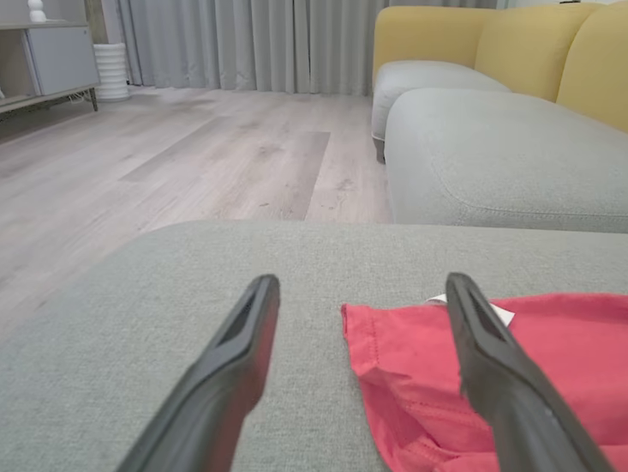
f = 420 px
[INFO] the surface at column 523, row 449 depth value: 6.0 centimeters
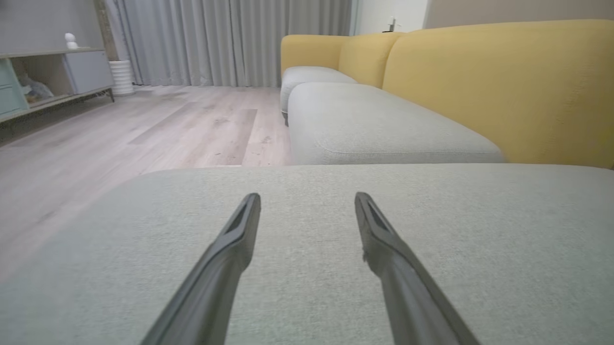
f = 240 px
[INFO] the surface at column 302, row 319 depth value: 17.2 centimeters
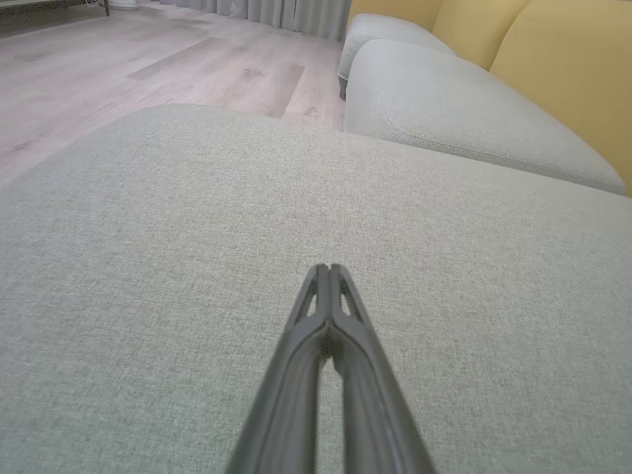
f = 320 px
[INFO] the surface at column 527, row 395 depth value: 17.3 centimeters
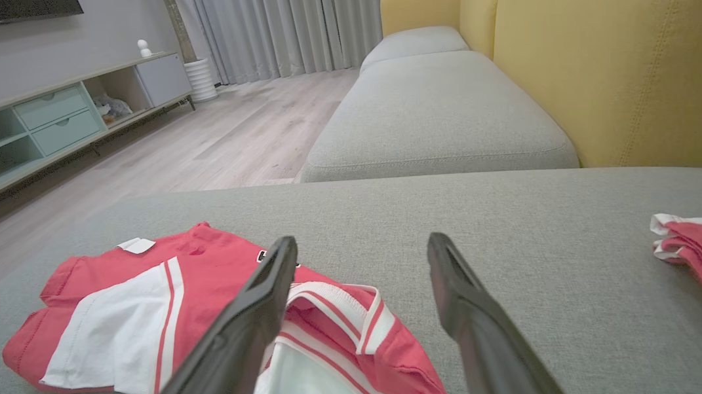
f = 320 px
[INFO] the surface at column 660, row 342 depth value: 20.8 centimeters
